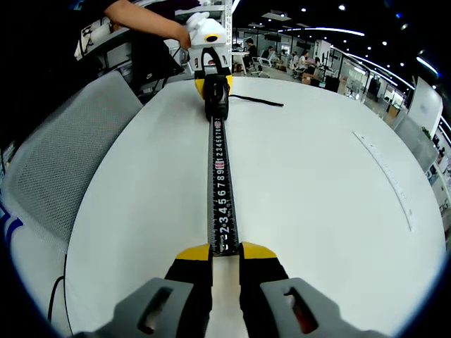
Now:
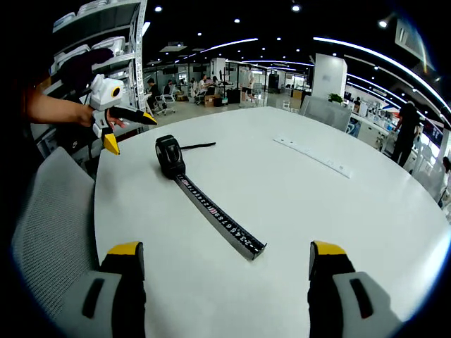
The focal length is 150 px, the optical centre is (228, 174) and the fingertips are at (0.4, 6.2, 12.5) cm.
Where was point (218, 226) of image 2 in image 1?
[209, 187]
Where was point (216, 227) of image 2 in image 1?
[208, 187]
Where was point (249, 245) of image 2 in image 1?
[222, 234]
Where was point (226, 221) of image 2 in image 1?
[223, 185]
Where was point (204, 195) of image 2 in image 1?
[225, 143]
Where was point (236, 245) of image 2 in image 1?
[209, 224]
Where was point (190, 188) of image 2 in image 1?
[217, 131]
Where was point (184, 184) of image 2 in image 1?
[214, 125]
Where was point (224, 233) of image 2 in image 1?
[209, 199]
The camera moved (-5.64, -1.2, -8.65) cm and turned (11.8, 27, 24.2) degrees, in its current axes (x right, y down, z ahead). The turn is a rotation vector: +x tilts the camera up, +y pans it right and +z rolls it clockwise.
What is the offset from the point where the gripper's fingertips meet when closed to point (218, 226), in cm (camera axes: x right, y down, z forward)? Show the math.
In image 1: (209, 187)
Lens distortion: small
With the camera's turn undone = (209, 187) rotated by (-11.8, -27, -24.2) degrees = (142, 250)
Parallax in x = 142 − 218 = -76 px
Pixels from centre = 142 − 228 = -86 px
Depth = (focal length × move right − pixels from centre × move ahead) ÷ parallax = (150 × (-5.64) − (-86) × (-8.65)) ÷ (-76) = (-846 − 743.9) ÷ (-76) = -1589.9 ÷ (-76) = 20.9 cm
Right of the camera ≈ -1.5 cm
Down from the camera ≈ 7.6 cm
Offset = (right, down, depth) − fingertips = (-1.5, 7.6, 20.9) − (0.4, 6.2, 12.5) = (-1.9, 1.4, 8.4) cm
If I closed now, would that point be between the fingertips? no
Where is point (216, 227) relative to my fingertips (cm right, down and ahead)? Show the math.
In image 1: (208, 187)
Lens distortion: small
With the camera's turn undone = (208, 187) rotated by (-11.8, -27, -24.2) degrees = (141, 251)
Parallax in x = 141 − 216 = -75 px
Pixels from centre = 141 − 228 = -87 px
Depth = (focal length × move right − pixels from centre × move ahead) ÷ parallax = (150 × (-5.64) − (-87) × (-8.65)) ÷ (-75) = (-846 − 752.55) ÷ (-75) = -1598.55 ÷ (-75) = 21.3 cm
Right of the camera ≈ -1.7 cm
Down from the camera ≈ 7.9 cm
Offset = (right, down, depth) − fingertips = (-1.7, 7.9, 21.3) − (0.4, 6.2, 12.5) = (-2.1, 1.7, 8.8) cm
If I closed now, would that point be between the fingertips? no
